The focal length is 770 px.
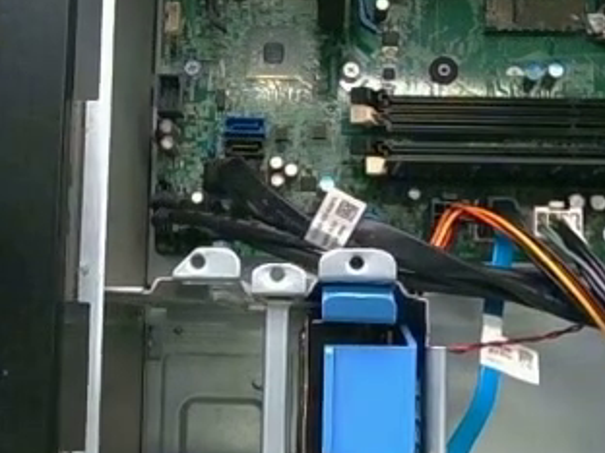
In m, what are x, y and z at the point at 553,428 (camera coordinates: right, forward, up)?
(0.107, 0.325, -0.086)

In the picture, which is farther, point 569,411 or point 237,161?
point 569,411

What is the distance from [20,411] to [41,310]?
0.021 metres

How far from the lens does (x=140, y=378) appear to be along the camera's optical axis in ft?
1.041

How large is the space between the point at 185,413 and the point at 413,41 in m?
0.184

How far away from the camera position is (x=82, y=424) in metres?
0.160

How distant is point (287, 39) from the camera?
32.9 cm

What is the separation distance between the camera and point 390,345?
0.579 ft

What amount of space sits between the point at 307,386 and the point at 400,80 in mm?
184

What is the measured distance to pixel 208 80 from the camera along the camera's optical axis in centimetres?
32.6

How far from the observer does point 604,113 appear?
1.035 feet

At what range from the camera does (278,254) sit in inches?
10.30

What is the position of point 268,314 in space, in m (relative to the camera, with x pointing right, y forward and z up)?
(-0.008, 0.175, -0.020)

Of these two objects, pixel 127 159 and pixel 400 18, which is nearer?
pixel 127 159

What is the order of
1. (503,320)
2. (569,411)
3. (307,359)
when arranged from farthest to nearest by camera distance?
(569,411)
(503,320)
(307,359)

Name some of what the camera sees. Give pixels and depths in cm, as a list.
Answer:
- disk (369,403): 17.0 cm

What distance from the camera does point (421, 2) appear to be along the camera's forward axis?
331mm

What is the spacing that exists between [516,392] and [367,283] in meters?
0.180
